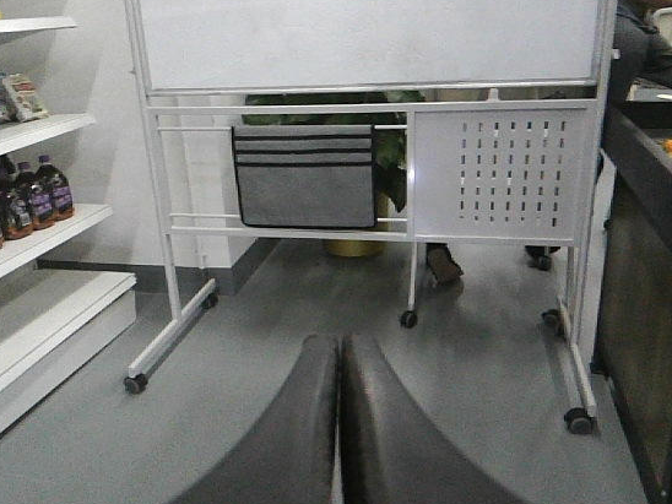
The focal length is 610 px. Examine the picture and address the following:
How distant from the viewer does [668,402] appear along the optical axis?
1118 mm

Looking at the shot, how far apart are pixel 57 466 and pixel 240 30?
114.3 cm

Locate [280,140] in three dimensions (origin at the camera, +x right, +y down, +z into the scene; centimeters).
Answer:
(-15.2, -30.4, 164.1)

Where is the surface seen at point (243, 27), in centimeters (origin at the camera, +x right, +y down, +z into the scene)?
(-23.9, -58.0, 155.1)

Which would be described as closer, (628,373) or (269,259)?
(628,373)

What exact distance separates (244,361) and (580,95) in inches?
47.61

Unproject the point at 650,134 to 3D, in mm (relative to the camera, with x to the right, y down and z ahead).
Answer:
(767, -288, 1479)

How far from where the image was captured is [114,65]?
2027mm

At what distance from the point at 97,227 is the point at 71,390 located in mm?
726

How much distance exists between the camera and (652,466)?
1.211 metres

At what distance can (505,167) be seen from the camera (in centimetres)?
155.7

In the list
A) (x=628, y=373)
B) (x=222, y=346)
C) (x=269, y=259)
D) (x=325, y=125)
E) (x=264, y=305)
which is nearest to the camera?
(x=628, y=373)

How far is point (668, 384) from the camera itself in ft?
3.670

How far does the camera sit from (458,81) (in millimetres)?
1492

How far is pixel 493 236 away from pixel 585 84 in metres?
0.443

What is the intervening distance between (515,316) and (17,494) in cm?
149.6

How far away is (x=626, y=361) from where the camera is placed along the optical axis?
4.629 ft

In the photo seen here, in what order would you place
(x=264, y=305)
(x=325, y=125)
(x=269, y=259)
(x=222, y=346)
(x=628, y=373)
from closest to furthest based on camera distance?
1. (x=628, y=373)
2. (x=325, y=125)
3. (x=222, y=346)
4. (x=264, y=305)
5. (x=269, y=259)

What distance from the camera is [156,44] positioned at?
162.1cm

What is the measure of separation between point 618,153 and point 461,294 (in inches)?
37.97

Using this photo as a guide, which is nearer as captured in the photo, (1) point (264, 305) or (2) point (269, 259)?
(1) point (264, 305)

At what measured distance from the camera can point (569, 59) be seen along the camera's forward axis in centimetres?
142.2

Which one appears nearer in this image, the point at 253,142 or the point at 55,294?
the point at 253,142
